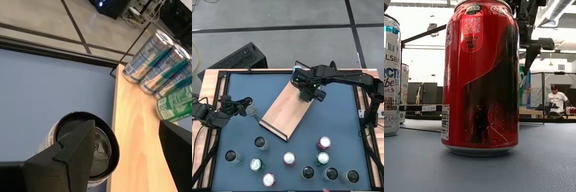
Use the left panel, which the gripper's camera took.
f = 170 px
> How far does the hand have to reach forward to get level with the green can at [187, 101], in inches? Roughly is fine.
Looks like 10 in.
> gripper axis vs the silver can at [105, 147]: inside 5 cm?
Yes
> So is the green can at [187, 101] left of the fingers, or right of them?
I'm going with right.
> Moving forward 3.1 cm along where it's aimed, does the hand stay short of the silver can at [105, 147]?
No
